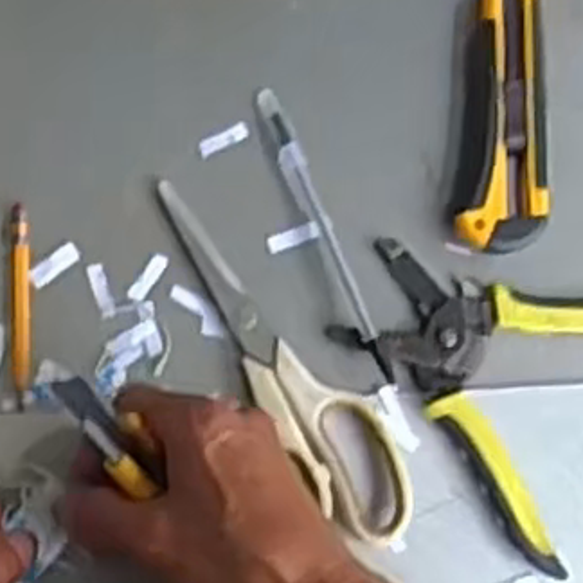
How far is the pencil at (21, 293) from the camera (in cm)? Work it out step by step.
Edge pixels: (17, 203), (23, 406)
Real span parallel to the image plane ≈ 9.2 cm
Span in pixels = √((23 − 17)² + (406 − 203)²) = 203 px
Focal length ≈ 1210 px
Distance from the camera = focal length × real span / span in pixels = 1210 × 9.2 / 203 = 54.8 cm
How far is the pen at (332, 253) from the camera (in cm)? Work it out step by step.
Edge pixels: (265, 87), (388, 382)
Real span parallel to the image plane ≈ 14.9 cm
Span in pixels = √((388 − 265)² + (382 − 87)²) = 320 px
Distance from the camera = focal length × real span / span in pixels = 1210 × 14.9 / 320 = 56.3 cm
